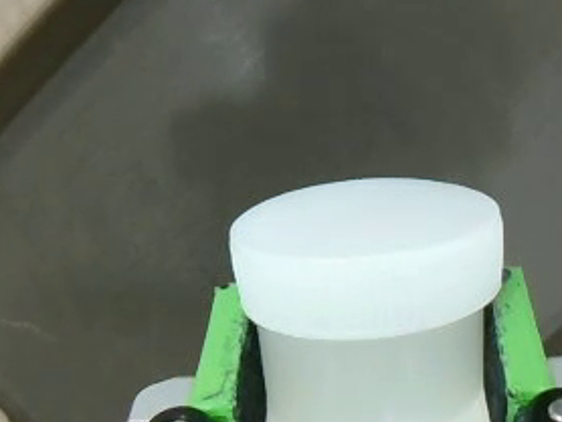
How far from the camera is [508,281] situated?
0.440 feet

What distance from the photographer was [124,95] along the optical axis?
32.3 cm

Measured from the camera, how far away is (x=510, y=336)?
11.8 centimetres

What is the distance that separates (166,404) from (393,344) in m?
0.039

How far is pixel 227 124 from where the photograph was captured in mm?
323

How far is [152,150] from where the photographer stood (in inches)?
12.90

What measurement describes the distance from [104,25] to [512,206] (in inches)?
7.97

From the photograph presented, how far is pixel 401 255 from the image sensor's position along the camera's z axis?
112 millimetres

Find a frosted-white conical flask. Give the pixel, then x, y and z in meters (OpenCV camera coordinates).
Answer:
(366,253), at (0.013, 0.007, 0.113)

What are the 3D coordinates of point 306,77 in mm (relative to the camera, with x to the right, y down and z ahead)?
(11, -58, 315)

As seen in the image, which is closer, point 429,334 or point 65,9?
point 429,334

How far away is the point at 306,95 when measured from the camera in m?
0.317

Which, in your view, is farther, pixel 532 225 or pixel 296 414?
pixel 532 225

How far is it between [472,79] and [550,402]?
0.232 m

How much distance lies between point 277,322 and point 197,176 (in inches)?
8.43

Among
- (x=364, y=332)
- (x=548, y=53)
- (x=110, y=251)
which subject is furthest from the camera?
(x=110, y=251)

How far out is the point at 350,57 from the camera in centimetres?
31.1

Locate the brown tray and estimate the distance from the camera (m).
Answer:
[223, 61], 0.316 m

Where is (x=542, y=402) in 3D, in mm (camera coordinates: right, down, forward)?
(37, 28, 99)
